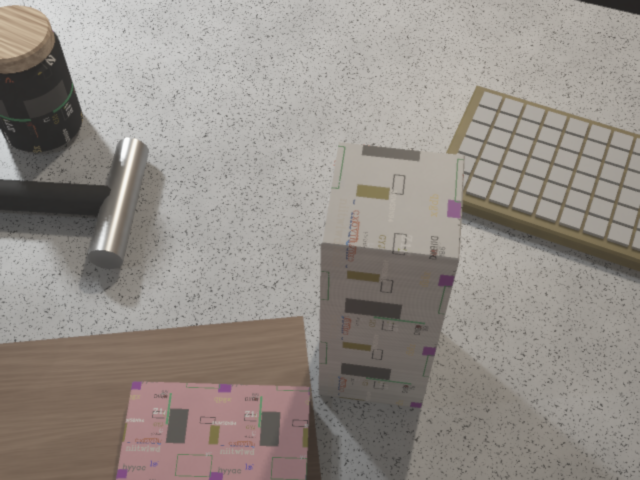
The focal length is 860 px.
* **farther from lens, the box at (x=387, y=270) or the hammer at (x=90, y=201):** hammer
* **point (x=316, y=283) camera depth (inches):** 26.0
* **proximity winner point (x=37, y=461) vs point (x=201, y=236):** point (x=37, y=461)
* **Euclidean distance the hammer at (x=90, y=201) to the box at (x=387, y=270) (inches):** 12.0
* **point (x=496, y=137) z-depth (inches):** 28.4
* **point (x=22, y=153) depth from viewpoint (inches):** 28.8
